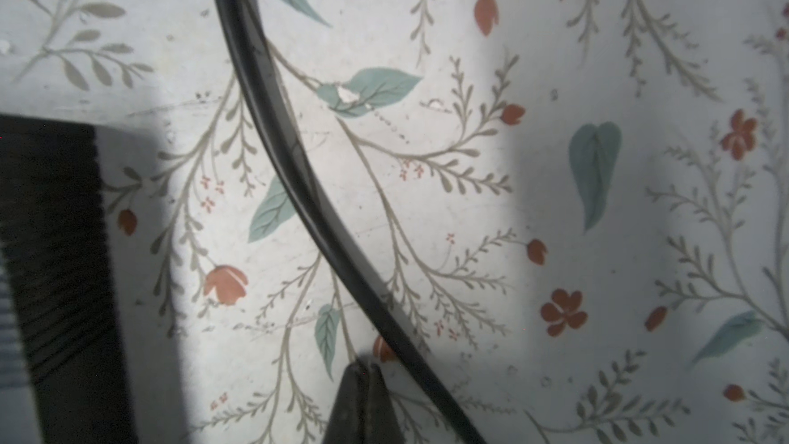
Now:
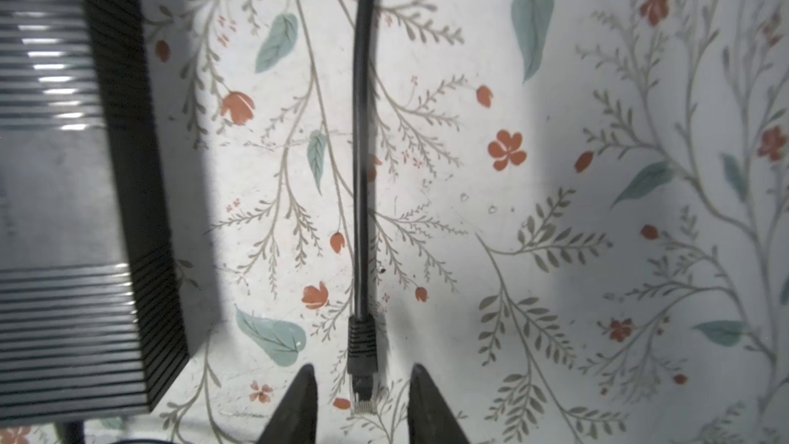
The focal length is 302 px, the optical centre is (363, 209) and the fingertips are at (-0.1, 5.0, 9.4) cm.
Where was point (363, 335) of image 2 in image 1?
out of view
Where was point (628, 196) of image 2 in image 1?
[708, 353]
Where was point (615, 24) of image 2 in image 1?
[693, 160]
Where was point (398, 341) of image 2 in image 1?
out of view
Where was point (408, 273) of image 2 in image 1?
out of view
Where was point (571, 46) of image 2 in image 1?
[641, 188]
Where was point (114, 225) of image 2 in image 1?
out of view
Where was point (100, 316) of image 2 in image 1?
out of view
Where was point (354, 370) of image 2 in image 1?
out of view
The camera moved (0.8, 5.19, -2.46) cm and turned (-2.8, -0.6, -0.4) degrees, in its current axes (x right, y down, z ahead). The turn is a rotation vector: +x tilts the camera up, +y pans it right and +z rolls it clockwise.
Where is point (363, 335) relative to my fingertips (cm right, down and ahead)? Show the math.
Same point in image 1: out of view, so can't triangulate
Depth by eye ≈ 13.0 cm
Right of the camera ≈ 0.0 cm
Down from the camera ≈ 5.1 cm
Offset = (right, down, depth) - fingertips = (0.0, 5.1, 13.0) - (-0.1, 5.0, 9.4) = (0.1, 0.1, 3.6) cm
Would the fingertips close on that exact spot? no
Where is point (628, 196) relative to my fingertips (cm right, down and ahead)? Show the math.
Same point in image 1: (708, 353)
Lens distortion: small
With the camera's turn undone = (708, 353) rotated by (2.8, 0.6, 0.4) degrees = (707, 339)
Shift in y = 339 - 196 = 143 px
Pixels from centre = 339 - 209 = 130 px
Depth = (focal length × move down - pixels from centre × move ahead) / shift = (302 × 5.19 - 130 × (-2.46)) / 143 = (1567.38 - (-319.8)) / 143 = 1887.18 / 143 = 13.2 cm
Right of the camera = (x - centre x) × depth / focal length = (628 - 363) × 13.2 / 302 = 11.6 cm
Down from the camera = (y - centre y) × depth / focal length = (196 - 209) × 13.2 / 302 = -0.6 cm
Offset = (right, down, depth) - fingertips = (11.6, -0.6, 13.2) - (-0.1, 5.0, 9.4) = (11.7, -5.6, 3.8) cm
Would the fingertips close on that exact spot? no
